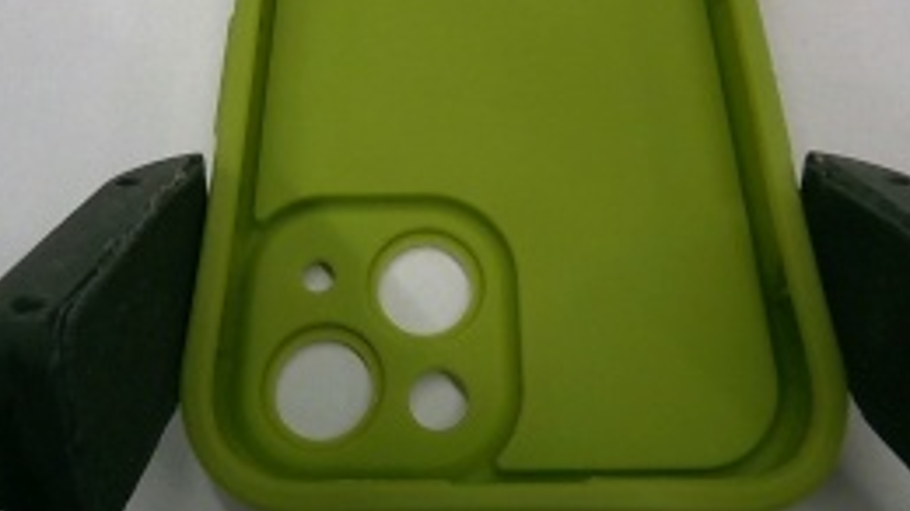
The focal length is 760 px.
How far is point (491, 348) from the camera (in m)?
0.09
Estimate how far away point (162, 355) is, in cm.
7.8
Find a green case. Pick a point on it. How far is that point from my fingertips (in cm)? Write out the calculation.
Where the fingertips would meet: at (494, 207), depth ~ 11.2 cm
Green case: at (502, 110), depth ~ 10.0 cm
Ahead = object depth - fingertip depth = 10.0 - 11.2 = -1.2 cm
Right of the fingertips ~ 0.0 cm
Down from the fingertips ~ -1.4 cm
Straight-line distance = sqrt(ahead**2 + right**2 + down**2) = sqrt((-1.2)**2 + 0.0**2 + (-1.4)**2) = 1.8 cm
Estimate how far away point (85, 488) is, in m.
0.06
